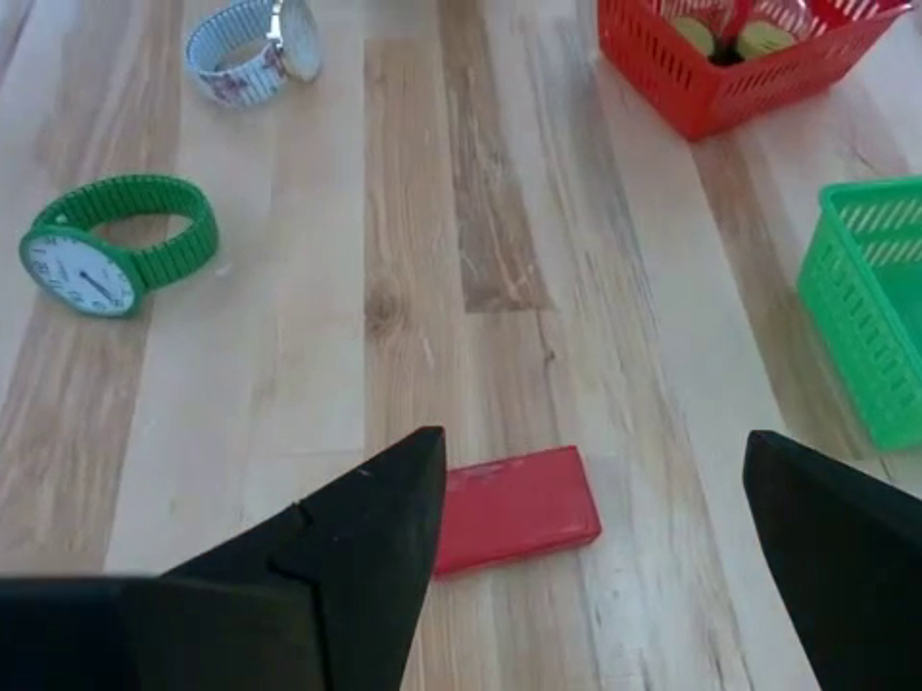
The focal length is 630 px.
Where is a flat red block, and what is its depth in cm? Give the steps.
Pixel: (508, 517)
Opposite edges: (496, 461), (518, 559)
Span in pixels = √((518 - 496)² + (559 - 461)²) = 100 px
Actual span ≈ 3.5 cm
Depth = focal length · actual span / span in pixels = 630 · 3.5 / 100 = 22.1 cm
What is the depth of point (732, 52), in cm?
37.9
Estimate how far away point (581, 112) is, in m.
0.351
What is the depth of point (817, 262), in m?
0.274
